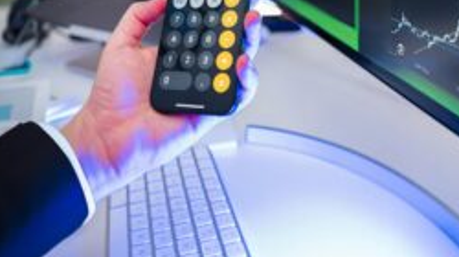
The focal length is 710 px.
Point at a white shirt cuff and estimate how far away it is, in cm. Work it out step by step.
Pixel: (76, 167)
Edges: (48, 125), (94, 212)
Apparent span = √((94 - 48)² + (212 - 125)²) = 98 px
True span ≈ 7.2 cm
Depth = focal length × true span / apparent span = 710 × 7.2 / 98 = 52.2 cm
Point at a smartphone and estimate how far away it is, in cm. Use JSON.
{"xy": [204, 22], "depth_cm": 62.1}
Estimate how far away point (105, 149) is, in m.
0.554
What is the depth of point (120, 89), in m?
0.590
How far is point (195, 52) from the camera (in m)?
0.607
